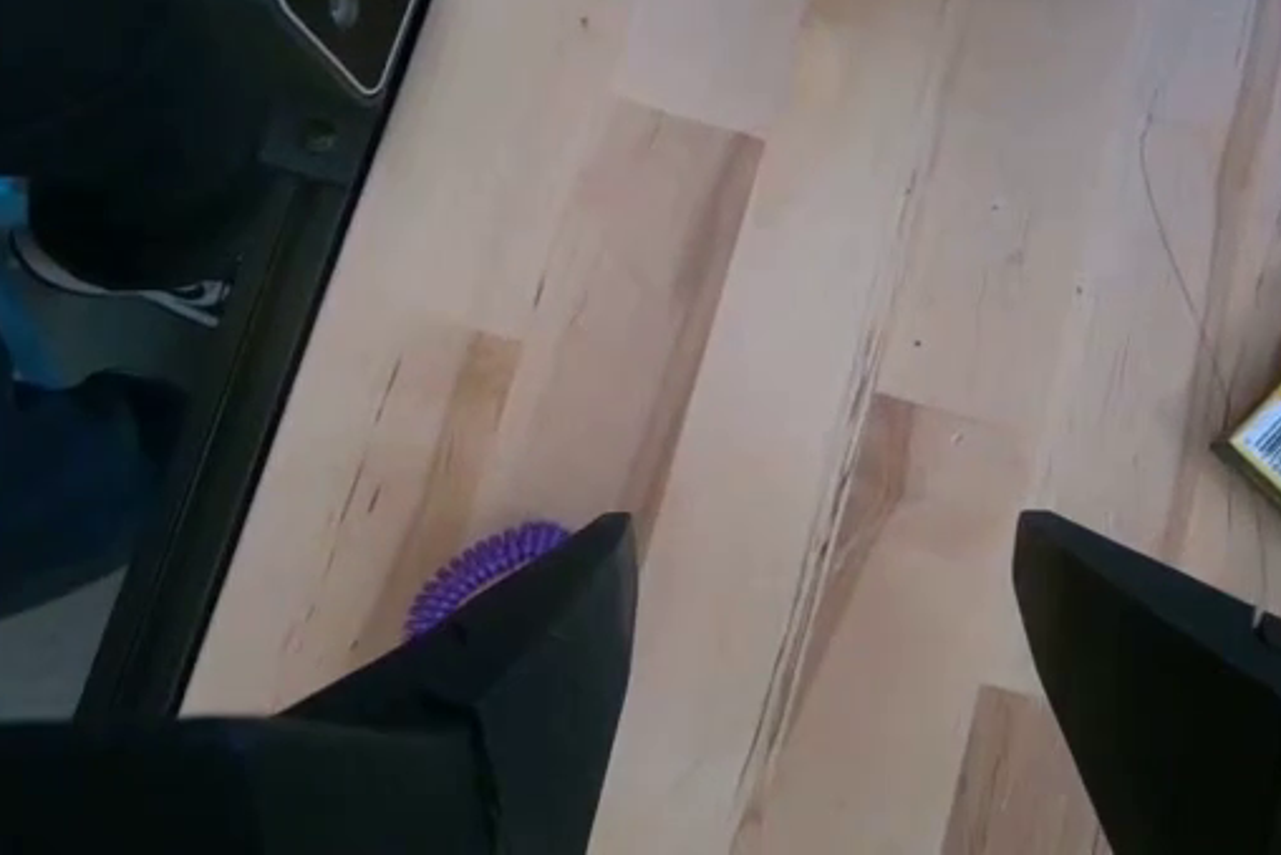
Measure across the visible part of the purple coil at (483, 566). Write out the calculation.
Real span ≈ 3.9 cm
Edges: (406, 617), (551, 522)
Span in the image = √((551 − 406)² + (617 − 522)²) = 173 px
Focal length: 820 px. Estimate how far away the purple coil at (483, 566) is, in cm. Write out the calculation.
Depth = focal length × real span ÷ span in the image = 820 × 3.9 ÷ 173 = 18.5 cm
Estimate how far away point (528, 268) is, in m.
0.207
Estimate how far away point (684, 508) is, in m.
0.202
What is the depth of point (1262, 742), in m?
0.062
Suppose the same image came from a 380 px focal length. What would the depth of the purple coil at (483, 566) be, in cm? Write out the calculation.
Depth = focal length × real span ÷ span in the image = 380 × 3.9 ÷ 173 = 8.6 cm
